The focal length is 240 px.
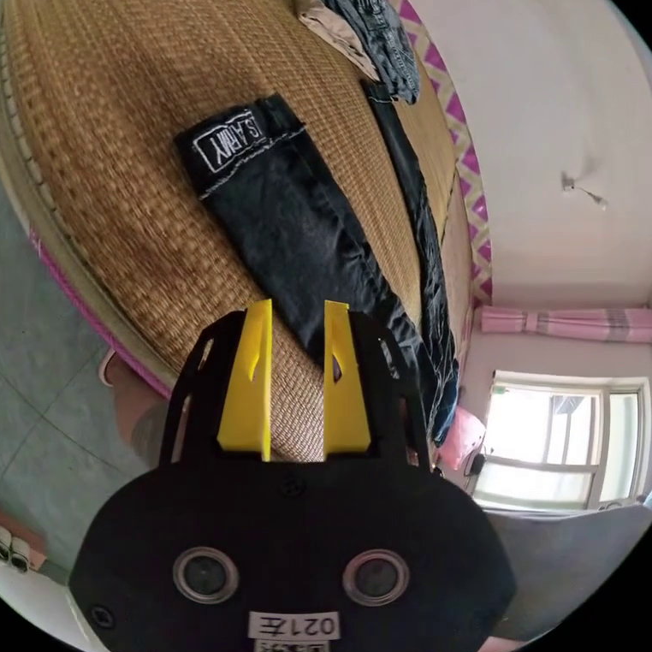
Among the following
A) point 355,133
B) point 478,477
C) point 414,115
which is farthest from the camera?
point 478,477

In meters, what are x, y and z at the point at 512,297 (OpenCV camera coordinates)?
(1.893, -0.236, 2.038)

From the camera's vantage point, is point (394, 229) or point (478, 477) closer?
point (394, 229)

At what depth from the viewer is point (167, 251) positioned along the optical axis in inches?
4.98

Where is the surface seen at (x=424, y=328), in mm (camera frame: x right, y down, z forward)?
(263, 9, 617)

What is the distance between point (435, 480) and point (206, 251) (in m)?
0.175

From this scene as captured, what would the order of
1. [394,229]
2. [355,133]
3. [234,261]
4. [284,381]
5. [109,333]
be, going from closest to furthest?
[109,333] < [234,261] < [284,381] < [355,133] < [394,229]

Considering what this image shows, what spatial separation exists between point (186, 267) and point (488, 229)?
7.514ft

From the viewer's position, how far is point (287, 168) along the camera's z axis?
18.8 centimetres

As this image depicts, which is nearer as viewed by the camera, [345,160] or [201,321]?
[201,321]

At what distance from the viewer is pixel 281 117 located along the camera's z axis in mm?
167

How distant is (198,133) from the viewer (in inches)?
4.30

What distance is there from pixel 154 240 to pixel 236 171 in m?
0.077

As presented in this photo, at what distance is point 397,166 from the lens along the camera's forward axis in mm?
409

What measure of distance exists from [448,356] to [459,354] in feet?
2.390

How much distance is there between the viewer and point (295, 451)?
24.0cm

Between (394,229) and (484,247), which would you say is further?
(484,247)

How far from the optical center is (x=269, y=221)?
18.0 centimetres

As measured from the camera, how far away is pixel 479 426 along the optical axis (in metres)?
1.251

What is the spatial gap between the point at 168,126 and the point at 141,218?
7.7cm

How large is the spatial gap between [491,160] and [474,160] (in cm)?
13.8

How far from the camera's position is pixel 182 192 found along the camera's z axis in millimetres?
129

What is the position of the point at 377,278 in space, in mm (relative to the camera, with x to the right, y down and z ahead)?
(76, -68, 344)
